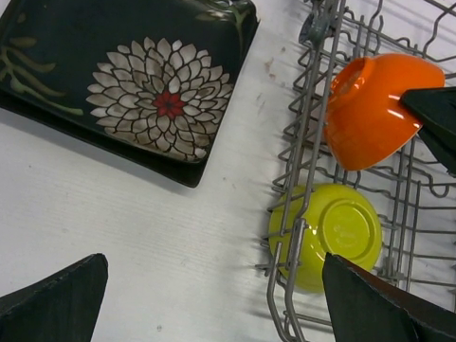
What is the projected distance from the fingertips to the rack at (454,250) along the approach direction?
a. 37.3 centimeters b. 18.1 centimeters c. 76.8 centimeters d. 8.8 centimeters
b
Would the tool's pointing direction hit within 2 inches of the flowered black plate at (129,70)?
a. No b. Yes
a
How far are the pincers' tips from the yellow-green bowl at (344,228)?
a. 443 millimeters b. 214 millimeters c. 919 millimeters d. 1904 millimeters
b
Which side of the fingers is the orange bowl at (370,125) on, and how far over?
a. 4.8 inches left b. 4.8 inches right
b
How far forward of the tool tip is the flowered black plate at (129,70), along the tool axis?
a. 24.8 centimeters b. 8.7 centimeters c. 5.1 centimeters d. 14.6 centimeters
a
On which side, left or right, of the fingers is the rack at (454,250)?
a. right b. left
a
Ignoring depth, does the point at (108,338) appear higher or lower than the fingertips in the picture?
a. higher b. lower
b
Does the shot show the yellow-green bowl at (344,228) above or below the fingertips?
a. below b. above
b
